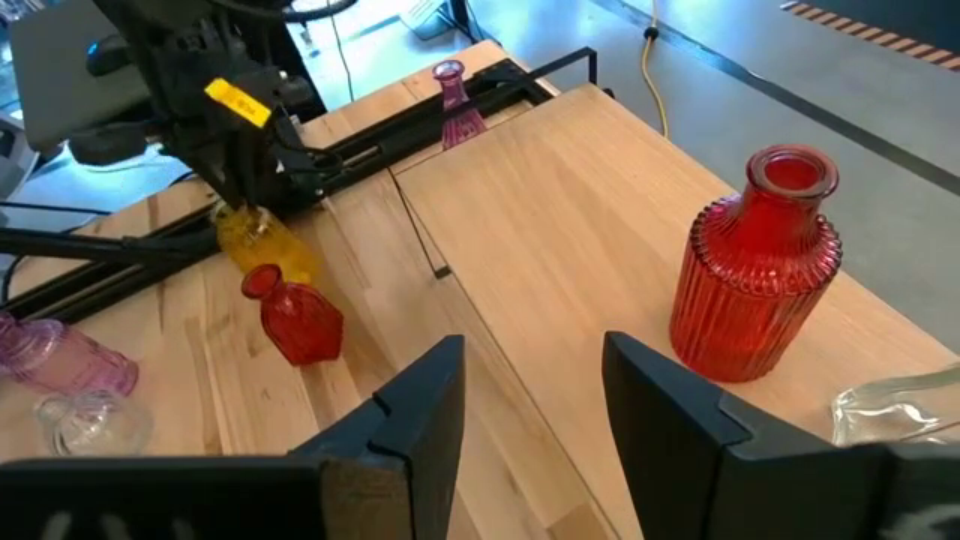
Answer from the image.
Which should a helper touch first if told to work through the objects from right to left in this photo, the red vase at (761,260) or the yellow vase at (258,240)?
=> The red vase
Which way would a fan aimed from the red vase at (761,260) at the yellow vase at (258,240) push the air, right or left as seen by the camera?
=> Left
